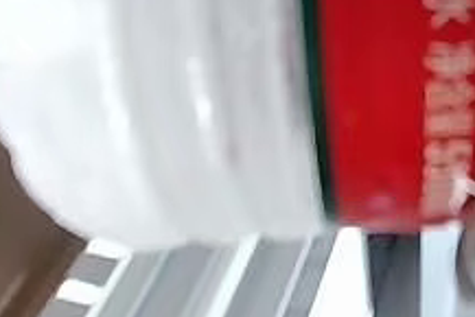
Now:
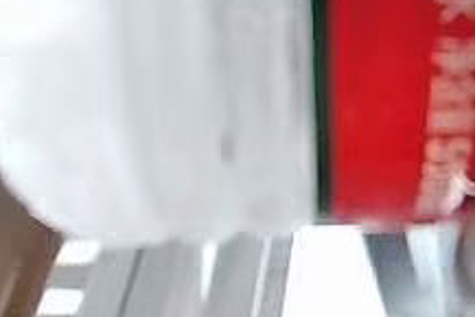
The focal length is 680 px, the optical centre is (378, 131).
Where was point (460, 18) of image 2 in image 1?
moved
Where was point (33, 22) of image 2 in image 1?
moved
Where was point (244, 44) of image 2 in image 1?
moved
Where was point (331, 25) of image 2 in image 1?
moved
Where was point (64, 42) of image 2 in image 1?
moved
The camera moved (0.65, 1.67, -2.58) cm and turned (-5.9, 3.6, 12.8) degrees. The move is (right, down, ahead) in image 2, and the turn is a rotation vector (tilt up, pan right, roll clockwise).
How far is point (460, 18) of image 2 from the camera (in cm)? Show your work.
Match in image 1: it moved, so can't triangulate
Depth by eye ≈ 7.8 cm
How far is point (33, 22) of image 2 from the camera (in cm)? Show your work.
Match in image 1: it moved, so can't triangulate
Depth by eye ≈ 7.7 cm
